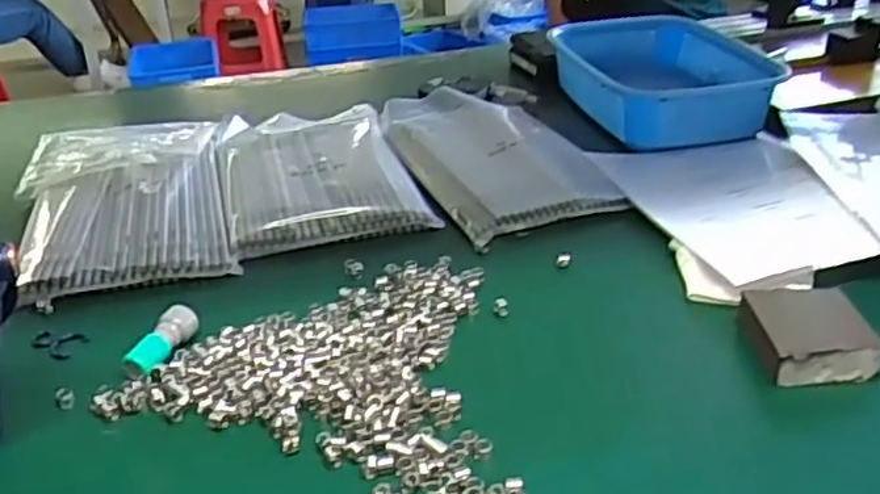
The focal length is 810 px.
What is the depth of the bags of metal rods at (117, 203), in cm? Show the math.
Edges: (18, 268), (242, 268)
True size: about 21.6 cm
Size in the image = 242 - 18 = 224 px
Depth = focal length * true size / size in the image = 810 * 21.6 / 224 = 78.1 cm
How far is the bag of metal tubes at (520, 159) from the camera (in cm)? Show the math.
Edges: (381, 112), (630, 206)
True size: about 28.1 cm
Size in the image = sqrt((630 - 381)^2 + (206 - 112)^2) = 266 px
Depth = focal length * true size / size in the image = 810 * 28.1 / 266 = 85.6 cm
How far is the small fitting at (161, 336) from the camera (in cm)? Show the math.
Edges: (128, 374), (193, 309)
True size: about 6.4 cm
Size in the image = sqrt((193 - 128)^2 + (374 - 309)^2) = 92 px
Depth = focal length * true size / size in the image = 810 * 6.4 / 92 = 56.3 cm
